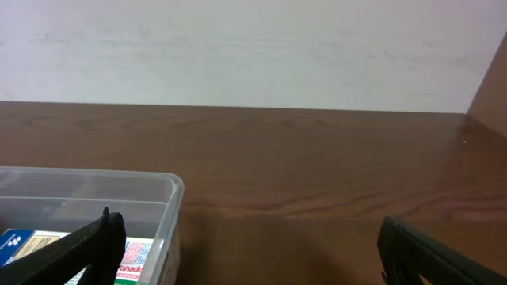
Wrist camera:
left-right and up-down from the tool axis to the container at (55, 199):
Left: 0.195 meters and down: 0.086 meters.
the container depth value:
0.253 meters.
